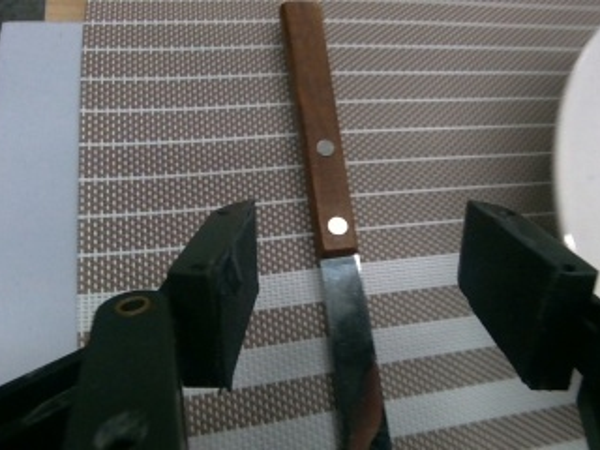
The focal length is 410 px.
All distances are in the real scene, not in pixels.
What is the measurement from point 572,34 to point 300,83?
0.135m

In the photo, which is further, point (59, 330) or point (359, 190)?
point (359, 190)

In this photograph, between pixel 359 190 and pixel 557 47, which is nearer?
pixel 359 190

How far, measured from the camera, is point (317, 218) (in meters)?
0.133

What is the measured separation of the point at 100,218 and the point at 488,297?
0.386 feet

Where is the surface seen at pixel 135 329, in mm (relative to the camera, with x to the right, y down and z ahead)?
(-25, 16, 63)

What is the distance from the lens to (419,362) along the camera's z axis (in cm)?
13.3

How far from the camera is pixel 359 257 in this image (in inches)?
5.35

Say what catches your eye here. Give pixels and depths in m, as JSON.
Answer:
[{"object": "striped placemat", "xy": [165, 120], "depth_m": 0.147}, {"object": "knife", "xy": [334, 201], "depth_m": 0.134}]

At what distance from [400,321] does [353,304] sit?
19mm

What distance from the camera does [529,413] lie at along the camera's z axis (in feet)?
0.435

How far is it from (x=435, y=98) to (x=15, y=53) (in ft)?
0.515

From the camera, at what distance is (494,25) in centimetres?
17.6

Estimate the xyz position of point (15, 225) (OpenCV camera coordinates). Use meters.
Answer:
(-0.090, 0.000, 0.133)

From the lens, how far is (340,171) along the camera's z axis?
5.40 inches

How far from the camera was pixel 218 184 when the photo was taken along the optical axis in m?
0.142

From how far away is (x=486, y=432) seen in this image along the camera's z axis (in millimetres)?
129
